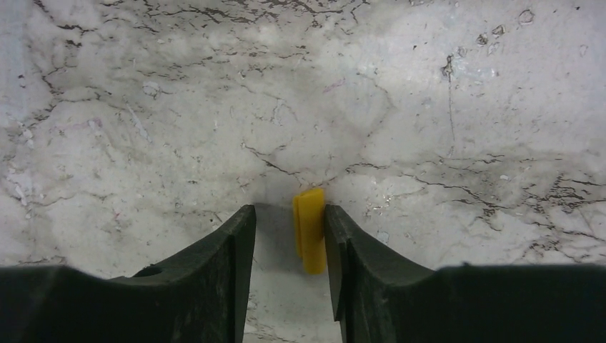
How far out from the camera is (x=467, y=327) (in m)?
0.03

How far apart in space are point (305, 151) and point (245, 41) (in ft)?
0.18

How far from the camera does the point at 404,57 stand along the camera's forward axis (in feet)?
0.43

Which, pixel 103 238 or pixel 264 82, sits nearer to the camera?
pixel 264 82

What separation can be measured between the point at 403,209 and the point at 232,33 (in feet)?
0.37

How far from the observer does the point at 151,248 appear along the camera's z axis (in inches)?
6.33

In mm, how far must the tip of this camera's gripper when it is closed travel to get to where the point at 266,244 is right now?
24

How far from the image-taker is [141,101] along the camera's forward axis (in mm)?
142

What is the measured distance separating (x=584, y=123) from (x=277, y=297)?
6.58 inches

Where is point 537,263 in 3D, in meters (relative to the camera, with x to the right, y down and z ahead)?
(0.120, 0.047, 0.159)

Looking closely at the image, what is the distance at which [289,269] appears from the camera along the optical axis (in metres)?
0.16

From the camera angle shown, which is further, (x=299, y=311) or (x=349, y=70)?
(x=299, y=311)

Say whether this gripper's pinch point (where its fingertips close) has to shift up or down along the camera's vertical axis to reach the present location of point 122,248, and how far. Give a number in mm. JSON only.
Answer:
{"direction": "down", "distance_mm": 21}

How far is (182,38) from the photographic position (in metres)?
0.13

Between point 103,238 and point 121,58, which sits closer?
point 121,58

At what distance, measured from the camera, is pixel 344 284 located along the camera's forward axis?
0.285 feet

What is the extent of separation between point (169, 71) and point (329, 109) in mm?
74

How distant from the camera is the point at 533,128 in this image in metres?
0.14

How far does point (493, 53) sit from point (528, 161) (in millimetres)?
52

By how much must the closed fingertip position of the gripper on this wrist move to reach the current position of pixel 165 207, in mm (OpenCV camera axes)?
(-63, -1, 5)

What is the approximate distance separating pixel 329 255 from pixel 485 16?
118 millimetres

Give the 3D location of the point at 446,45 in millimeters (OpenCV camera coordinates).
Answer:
(60, -55, 131)

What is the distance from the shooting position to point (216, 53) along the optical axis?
13.5 centimetres

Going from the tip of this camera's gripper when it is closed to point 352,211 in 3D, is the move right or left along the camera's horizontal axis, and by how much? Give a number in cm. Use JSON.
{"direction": "right", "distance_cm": 3.0}

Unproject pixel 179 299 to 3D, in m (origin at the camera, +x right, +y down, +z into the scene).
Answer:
(-0.022, 0.022, 0.055)
